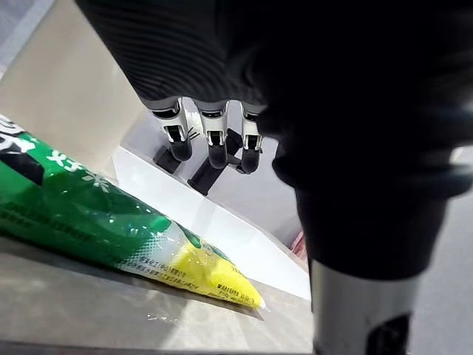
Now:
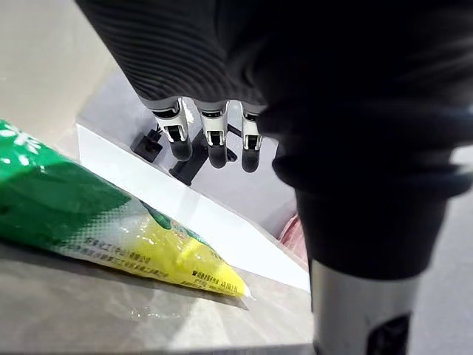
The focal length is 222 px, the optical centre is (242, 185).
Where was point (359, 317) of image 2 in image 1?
on the gripper
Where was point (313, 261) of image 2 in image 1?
on the gripper
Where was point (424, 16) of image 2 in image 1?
on the gripper
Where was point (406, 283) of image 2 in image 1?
on the gripper
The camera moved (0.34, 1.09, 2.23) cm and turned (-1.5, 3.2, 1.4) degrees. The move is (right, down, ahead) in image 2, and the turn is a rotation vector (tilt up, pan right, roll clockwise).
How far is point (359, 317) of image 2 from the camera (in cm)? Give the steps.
Same point in image 1: it moves with the camera, so can't triangulate
Depth by eye ≈ 5.5 cm
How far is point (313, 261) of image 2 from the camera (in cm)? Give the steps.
Same point in image 1: it moves with the camera, so can't triangulate
Depth by eye ≈ 6.4 cm
